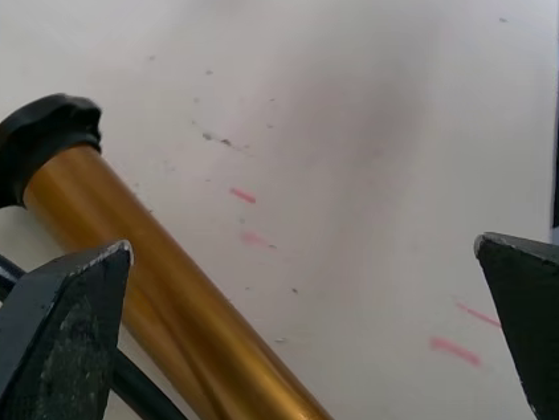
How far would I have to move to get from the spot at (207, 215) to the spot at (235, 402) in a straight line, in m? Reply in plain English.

About 0.080 m apart.

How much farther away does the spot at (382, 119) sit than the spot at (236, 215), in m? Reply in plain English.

I'd say 0.054 m.

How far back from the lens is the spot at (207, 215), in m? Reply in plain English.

0.199 m or so.

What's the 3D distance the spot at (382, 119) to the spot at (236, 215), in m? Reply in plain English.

They're about 0.097 m apart.

